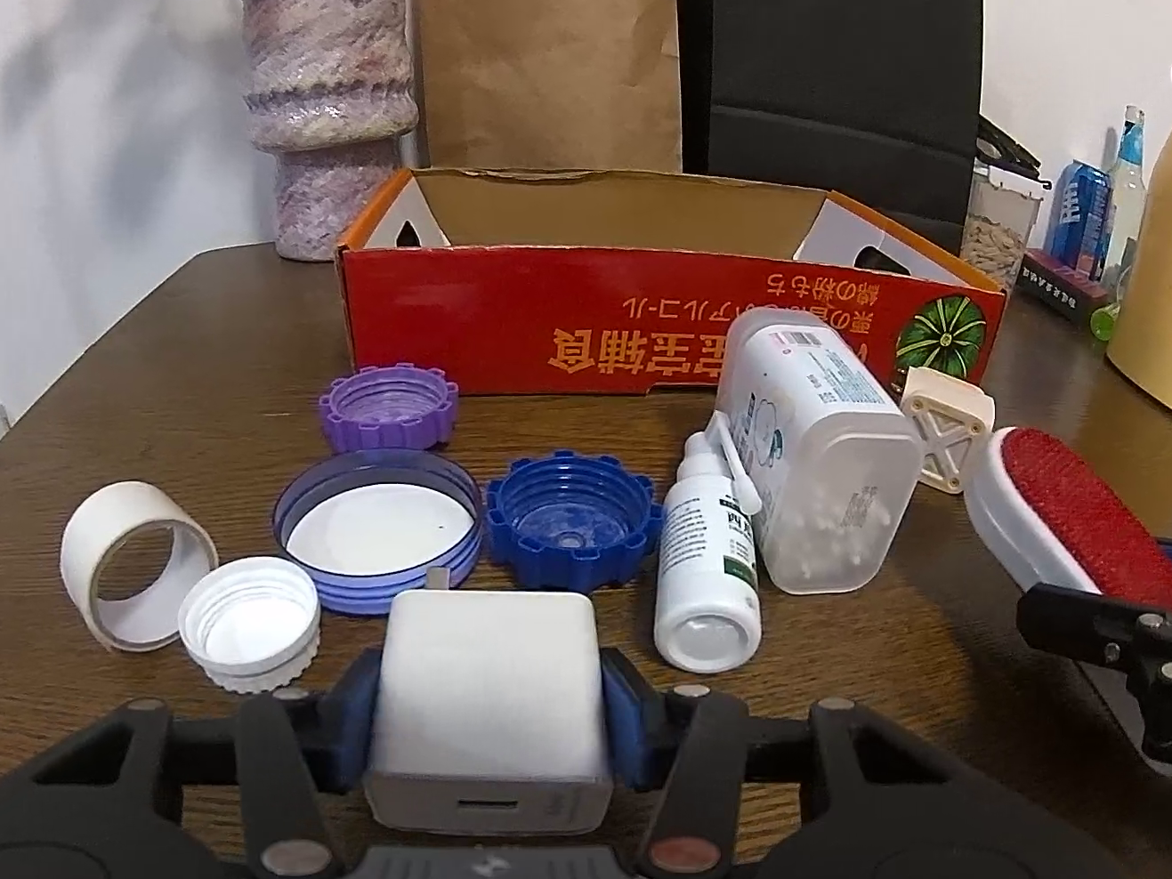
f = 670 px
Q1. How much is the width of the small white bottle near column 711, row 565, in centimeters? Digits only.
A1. 2.7

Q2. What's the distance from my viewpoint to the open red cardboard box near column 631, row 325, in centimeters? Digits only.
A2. 27.0

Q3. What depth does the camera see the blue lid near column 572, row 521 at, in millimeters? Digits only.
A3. 212

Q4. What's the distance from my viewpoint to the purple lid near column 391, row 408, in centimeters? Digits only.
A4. 25.5

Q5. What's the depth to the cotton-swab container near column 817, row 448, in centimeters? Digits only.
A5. 16.3

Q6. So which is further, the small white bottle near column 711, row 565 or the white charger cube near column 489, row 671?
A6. small white bottle

